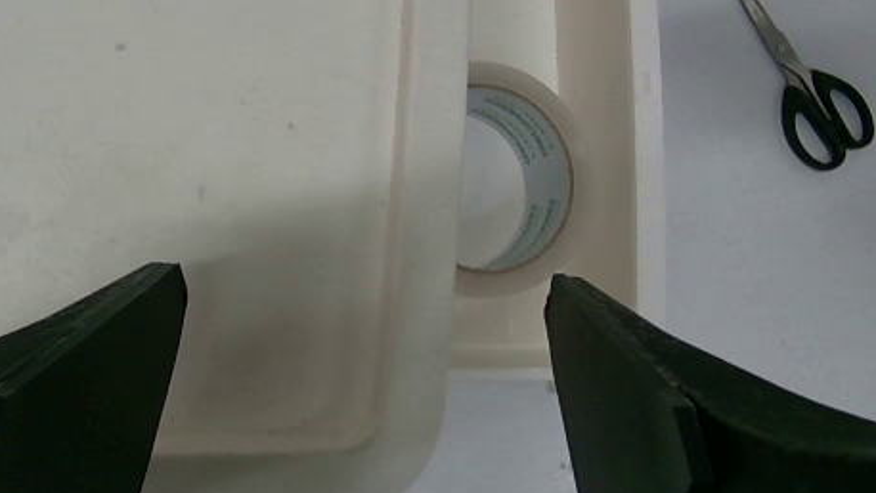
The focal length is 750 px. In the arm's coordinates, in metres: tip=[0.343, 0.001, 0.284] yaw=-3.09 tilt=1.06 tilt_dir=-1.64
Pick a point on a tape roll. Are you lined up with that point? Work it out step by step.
Tape roll: at (507, 100)
Spot straight below the gripper: (337, 294)
Offset right in the picture ≈ 0.087 m
Offset up in the picture ≈ 0.089 m
Picture right, in the arm's axes = (cos(yaw), sin(yaw)) = (cos(-3.09), sin(-3.09)) = (-0.999, -0.052)
Picture up, in the arm's axes = (-sin(yaw), cos(yaw)) = (0.052, -0.999)
Move = offset right * picture right + offset up * picture up = 0.087 * (-0.999, -0.052) + 0.089 * (0.052, -0.999) = (-0.082, -0.093) m
Target = tip + move = (0.343, 0.001) + (-0.082, -0.093) = (0.261, -0.092) m
Distance to move = sqrt((-0.082)^2 + (-0.093)^2) = 0.124 m
Lined up (within 0.02 m)? 0.124 >= 0.02, so no
